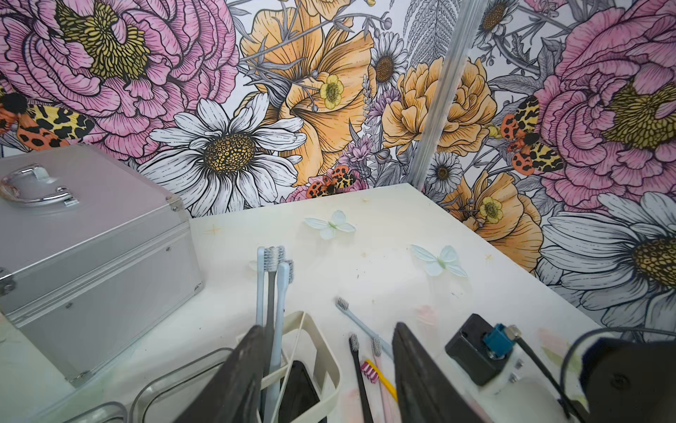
Query: how much further does the gripper need to advance to be level with the blue-grey toothbrush near x=285, y=270
Answer in inches. Round it.
Result: 3 in
Query: State the lateral offset of the silver metal case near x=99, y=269 with respect to the gripper tips. Answer in inches. Round it.
Result: 9 in left
Query: What's the forward offset of the silver metal case from the fingertips along the tool axis in inches? Round it.
Result: 5 in
Query: quick check: the blue-grey toothbrush near x=285, y=270 left or right of the tool tip
Result: Left
